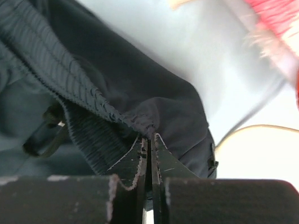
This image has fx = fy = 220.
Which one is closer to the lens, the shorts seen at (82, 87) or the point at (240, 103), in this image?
shorts seen at (82, 87)
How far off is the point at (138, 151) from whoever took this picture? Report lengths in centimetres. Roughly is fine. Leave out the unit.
11
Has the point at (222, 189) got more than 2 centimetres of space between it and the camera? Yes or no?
Yes
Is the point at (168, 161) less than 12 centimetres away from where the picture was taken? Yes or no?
Yes
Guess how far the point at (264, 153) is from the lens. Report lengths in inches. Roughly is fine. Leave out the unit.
11
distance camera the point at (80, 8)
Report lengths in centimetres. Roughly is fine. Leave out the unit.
24
